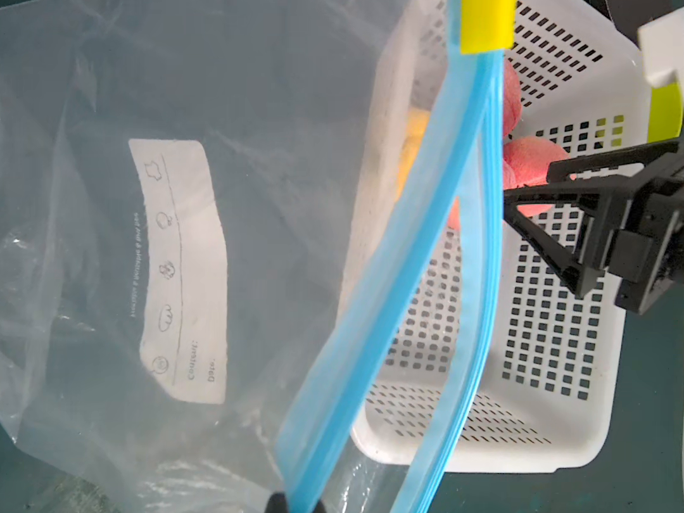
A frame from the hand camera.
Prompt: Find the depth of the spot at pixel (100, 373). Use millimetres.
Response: The camera is 281 millimetres from the spot at pixel (100, 373).

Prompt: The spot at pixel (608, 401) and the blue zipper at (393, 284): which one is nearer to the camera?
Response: The blue zipper at (393, 284), by the look of it.

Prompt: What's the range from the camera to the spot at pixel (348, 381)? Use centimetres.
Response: I'd say 8.8 centimetres.

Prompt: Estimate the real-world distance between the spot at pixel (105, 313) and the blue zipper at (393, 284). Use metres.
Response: About 0.262 metres.

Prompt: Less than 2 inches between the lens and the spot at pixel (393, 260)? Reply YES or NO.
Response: NO

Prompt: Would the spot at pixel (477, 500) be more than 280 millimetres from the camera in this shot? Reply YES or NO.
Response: YES

